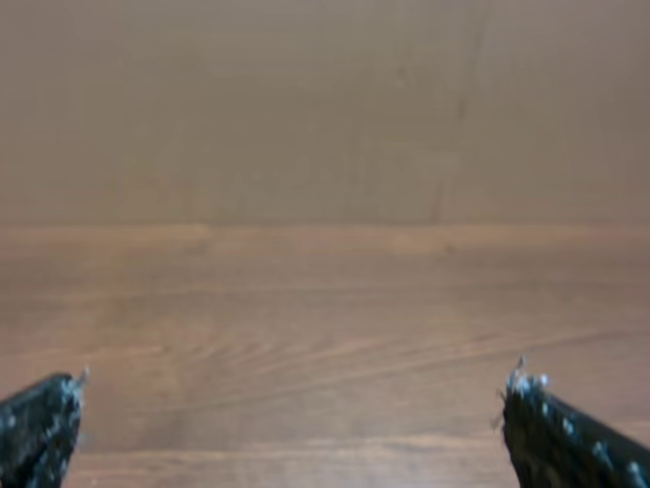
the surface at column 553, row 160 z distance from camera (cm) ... 71.2
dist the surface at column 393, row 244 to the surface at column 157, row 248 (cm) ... 34.5
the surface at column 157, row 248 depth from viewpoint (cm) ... 61.2
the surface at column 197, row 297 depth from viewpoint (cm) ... 53.5
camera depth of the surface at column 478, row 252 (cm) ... 67.0
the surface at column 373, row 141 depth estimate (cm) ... 64.9
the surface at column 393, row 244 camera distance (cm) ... 67.2
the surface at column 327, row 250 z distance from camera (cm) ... 64.4
